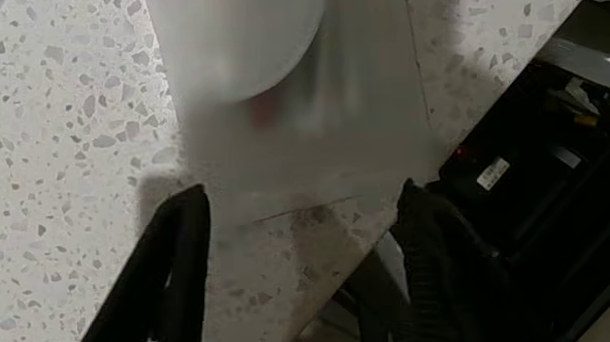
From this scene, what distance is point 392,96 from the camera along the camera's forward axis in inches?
7.09

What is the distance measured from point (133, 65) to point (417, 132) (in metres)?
0.081

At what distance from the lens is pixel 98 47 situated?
0.181 meters

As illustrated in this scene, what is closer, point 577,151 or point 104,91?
point 104,91

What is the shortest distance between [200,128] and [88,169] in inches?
1.44

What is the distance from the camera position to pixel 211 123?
18.0cm

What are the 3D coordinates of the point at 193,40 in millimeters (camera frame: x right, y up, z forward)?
(-30, 34, 174)

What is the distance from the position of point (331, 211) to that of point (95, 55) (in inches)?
3.15

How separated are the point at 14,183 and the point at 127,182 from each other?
0.034m

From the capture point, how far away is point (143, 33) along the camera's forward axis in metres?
0.181

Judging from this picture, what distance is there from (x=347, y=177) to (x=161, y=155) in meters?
0.053

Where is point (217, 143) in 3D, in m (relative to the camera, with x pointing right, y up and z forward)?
(-0.024, 0.008, 0.181)

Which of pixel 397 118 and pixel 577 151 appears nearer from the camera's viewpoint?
pixel 397 118

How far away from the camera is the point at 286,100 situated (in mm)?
178

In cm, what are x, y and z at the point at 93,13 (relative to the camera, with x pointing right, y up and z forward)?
(-5.8, 4.3, 18.0)

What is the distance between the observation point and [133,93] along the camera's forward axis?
0.184 m

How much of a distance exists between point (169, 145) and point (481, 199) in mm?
716

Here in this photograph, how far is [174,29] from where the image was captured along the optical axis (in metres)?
0.173

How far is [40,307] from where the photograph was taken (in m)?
0.193

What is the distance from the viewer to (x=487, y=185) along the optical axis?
852 millimetres
